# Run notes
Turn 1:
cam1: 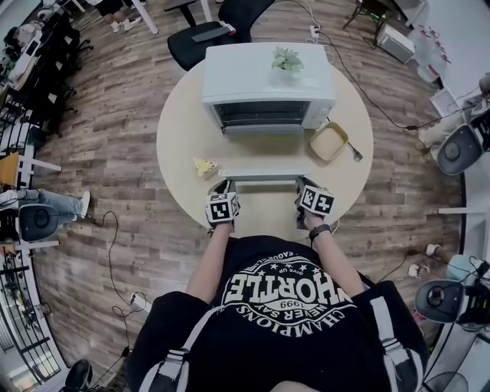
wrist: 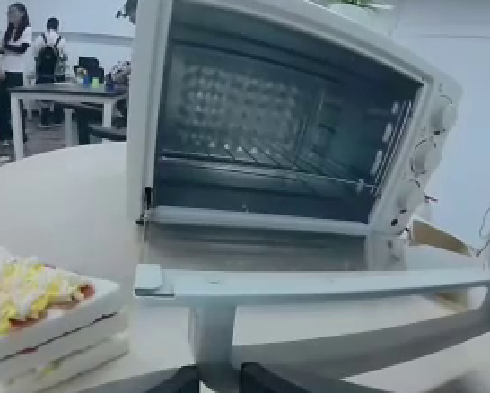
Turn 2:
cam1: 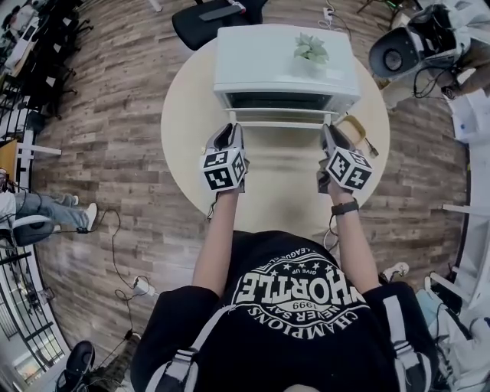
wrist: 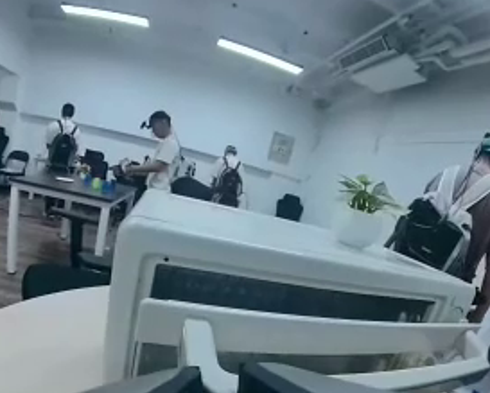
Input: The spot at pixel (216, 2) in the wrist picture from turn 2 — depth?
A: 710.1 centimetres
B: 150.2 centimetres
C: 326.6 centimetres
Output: C
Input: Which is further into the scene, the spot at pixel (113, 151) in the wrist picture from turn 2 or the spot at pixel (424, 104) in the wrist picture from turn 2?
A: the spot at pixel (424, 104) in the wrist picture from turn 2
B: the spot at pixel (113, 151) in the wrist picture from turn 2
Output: B
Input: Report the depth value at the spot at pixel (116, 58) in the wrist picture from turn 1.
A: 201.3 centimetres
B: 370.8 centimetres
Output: B
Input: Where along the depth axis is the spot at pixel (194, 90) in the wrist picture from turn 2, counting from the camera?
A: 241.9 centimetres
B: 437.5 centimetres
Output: B
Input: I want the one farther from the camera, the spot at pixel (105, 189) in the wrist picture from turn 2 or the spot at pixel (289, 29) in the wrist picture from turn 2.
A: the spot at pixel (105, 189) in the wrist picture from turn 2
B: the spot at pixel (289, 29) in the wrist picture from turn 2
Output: B
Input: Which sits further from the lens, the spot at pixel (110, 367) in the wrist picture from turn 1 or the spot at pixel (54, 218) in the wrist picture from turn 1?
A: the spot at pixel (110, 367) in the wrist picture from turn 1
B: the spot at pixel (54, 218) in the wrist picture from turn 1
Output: B
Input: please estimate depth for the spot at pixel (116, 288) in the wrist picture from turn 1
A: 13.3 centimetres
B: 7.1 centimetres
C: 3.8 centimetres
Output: A
